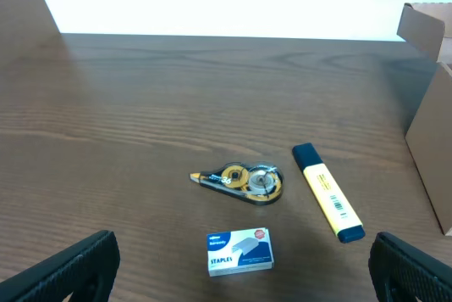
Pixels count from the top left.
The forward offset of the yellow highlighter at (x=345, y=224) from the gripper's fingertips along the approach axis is 4.5 inches.
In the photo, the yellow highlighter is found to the right of the gripper.
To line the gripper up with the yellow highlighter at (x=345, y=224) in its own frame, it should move 3.6 inches right and 3.6 inches down.
